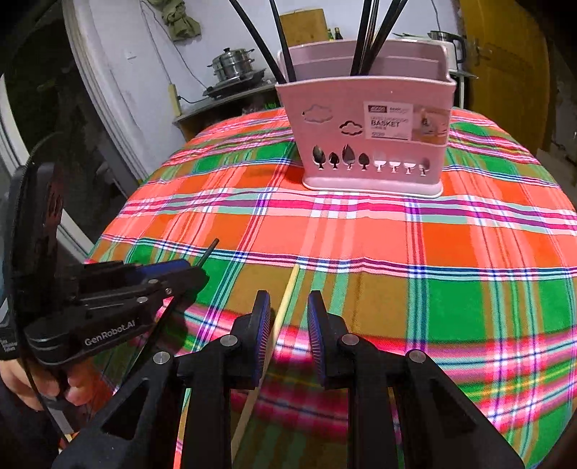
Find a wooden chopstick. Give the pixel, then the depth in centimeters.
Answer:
[285, 299], 14.5 centimeters

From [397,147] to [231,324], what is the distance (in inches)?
7.34

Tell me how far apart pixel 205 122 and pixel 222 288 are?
4.947 ft

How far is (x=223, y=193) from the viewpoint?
0.808ft

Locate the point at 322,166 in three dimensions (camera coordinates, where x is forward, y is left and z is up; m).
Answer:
(0.200, -0.034, 0.071)

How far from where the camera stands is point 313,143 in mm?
182

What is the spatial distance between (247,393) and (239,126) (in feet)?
1.68

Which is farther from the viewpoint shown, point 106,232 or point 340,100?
point 106,232

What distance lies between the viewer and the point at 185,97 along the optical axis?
3.834ft

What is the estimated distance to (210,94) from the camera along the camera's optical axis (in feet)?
3.37

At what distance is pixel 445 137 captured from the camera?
5.00 inches

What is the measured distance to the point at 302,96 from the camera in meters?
0.14

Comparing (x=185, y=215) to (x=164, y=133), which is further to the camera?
(x=164, y=133)

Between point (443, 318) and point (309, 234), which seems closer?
point (443, 318)

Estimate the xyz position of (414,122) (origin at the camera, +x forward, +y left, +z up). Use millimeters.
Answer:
(129, -97, 90)

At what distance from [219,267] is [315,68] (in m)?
0.20

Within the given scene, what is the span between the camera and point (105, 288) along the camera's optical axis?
0.424ft

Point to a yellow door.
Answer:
(505, 65)

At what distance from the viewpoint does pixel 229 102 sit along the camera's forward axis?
1.17 metres
